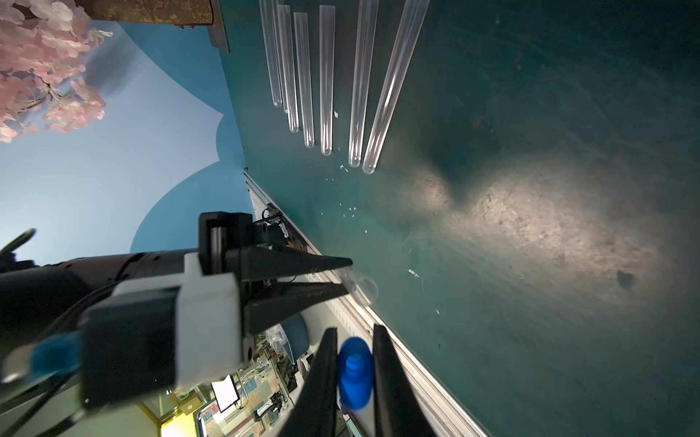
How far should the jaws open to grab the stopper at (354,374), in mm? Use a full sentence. The width across the stopper at (354,374) works out to 11 millimetres.
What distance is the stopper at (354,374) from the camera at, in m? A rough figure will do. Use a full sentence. The depth of the stopper at (354,374) is 0.08 metres.
